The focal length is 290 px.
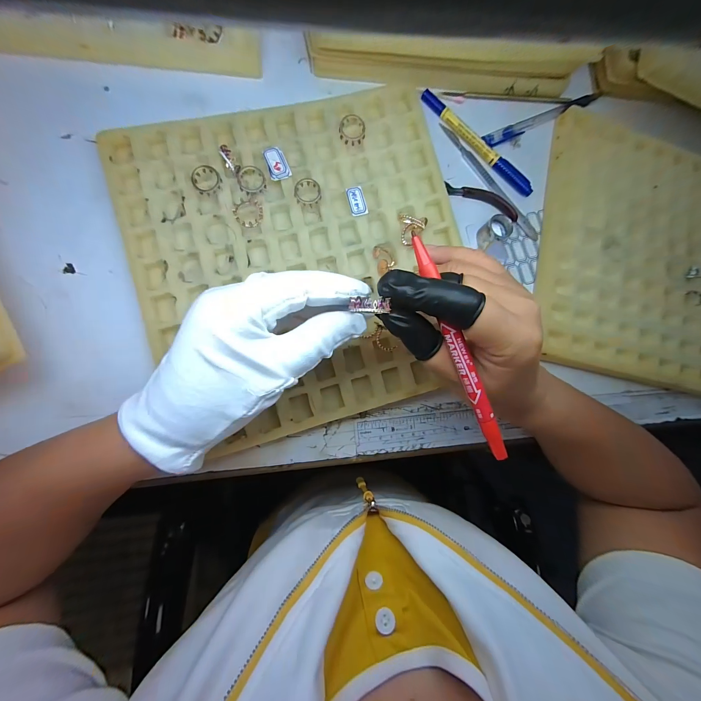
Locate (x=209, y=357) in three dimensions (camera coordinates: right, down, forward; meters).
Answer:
(-0.063, 0.003, 0.131)

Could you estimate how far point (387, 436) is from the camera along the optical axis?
25.6 centimetres

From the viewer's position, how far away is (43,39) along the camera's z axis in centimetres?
22.7

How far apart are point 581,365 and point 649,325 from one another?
0.083 metres

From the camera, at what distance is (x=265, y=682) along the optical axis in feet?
0.467

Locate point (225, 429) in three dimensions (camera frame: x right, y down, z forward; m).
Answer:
(-0.061, 0.039, 0.143)

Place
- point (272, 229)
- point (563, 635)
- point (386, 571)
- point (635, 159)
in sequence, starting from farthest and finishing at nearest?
1. point (635, 159)
2. point (272, 229)
3. point (386, 571)
4. point (563, 635)

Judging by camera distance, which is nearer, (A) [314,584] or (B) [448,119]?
(A) [314,584]

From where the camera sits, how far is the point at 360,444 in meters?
0.252

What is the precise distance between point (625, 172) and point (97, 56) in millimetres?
497

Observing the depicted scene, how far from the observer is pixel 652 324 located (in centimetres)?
29.1

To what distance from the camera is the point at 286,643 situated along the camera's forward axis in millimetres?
154

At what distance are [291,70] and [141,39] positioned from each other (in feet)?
0.396

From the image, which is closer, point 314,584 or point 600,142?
point 314,584

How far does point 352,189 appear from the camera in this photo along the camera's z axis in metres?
0.247

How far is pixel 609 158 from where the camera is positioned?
0.299 m

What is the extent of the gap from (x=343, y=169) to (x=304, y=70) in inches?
4.50

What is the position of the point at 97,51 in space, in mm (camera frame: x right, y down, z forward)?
(-205, -243, 238)

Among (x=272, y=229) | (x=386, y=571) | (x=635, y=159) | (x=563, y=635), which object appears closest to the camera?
(x=563, y=635)

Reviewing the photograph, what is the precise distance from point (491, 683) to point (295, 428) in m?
0.176

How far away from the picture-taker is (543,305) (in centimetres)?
27.9

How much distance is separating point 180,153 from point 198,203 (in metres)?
0.043

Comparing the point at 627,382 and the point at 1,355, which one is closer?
the point at 1,355
